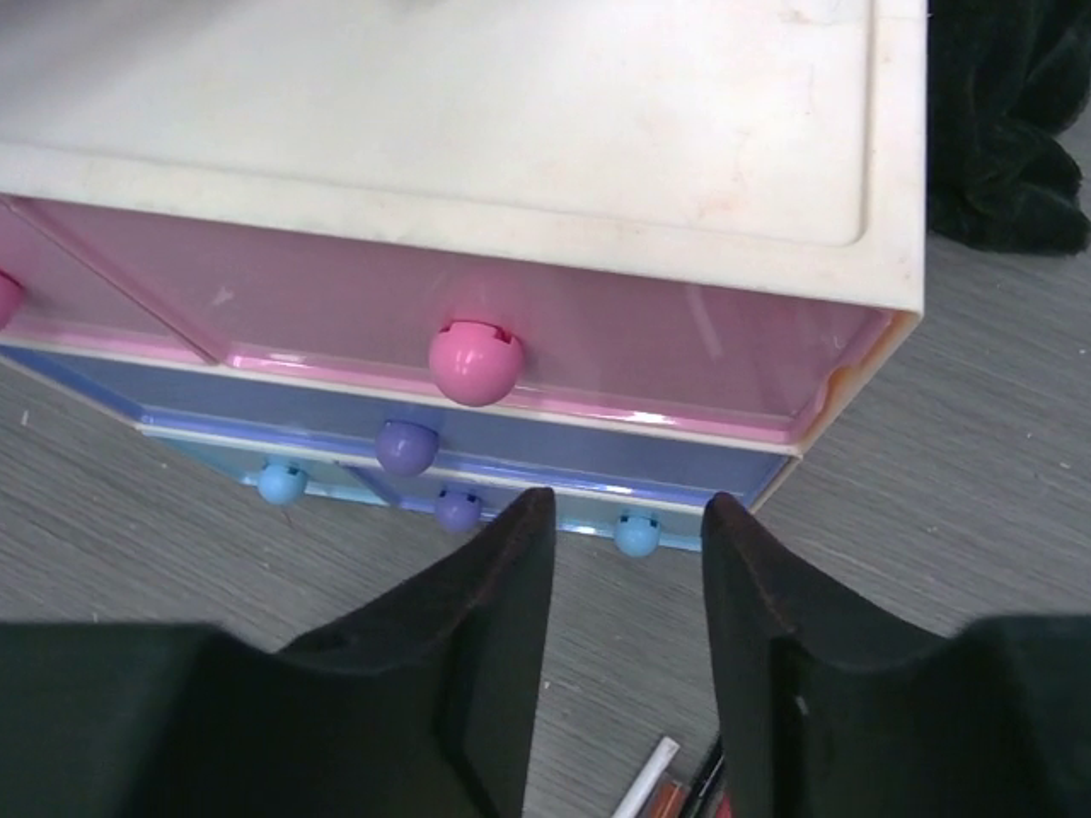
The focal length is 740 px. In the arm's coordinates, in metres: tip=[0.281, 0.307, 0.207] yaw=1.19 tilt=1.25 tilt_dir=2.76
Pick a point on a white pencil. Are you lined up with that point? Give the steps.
White pencil: pixel (655, 767)
Where the gripper would land if lowered vertically: (628, 618)
Offset right in the picture ≈ 0.012 m
Offset up in the picture ≈ -0.060 m
Picture right, in the arm's axes = (cos(yaw), sin(yaw)) = (cos(1.19), sin(1.19)) = (0.372, 0.928)
Picture up, in the arm's axes = (-sin(yaw), cos(yaw)) = (-0.928, 0.372)
Move = offset right × picture right + offset up × picture up = 0.012 × (0.372, 0.928) + (-0.060) × (-0.928, 0.372) = (0.060, -0.011) m
Goal = tip + move = (0.281, 0.307) + (0.060, -0.011) = (0.341, 0.296) m
Distance to move = √(0.060² + (-0.011)²) = 0.061 m
Lined up (within 0.02 m)? 0.061 ≥ 0.02, so no
